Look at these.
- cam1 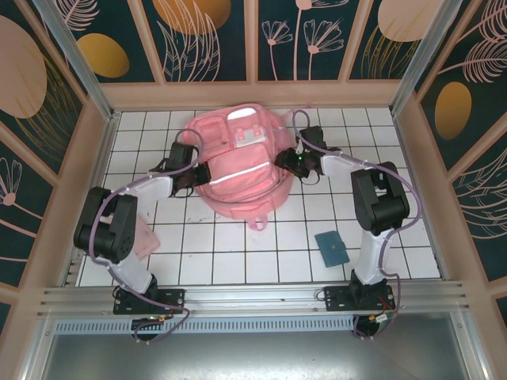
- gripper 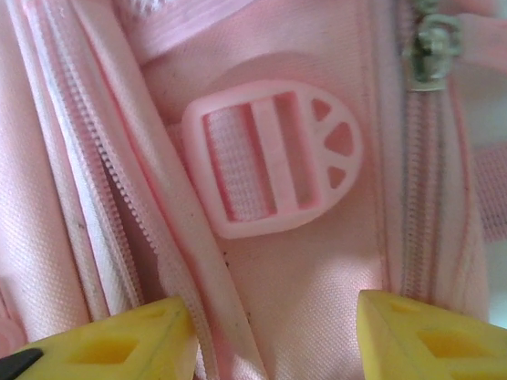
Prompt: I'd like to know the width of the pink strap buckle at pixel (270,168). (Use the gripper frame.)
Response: Roughly 0.044 metres

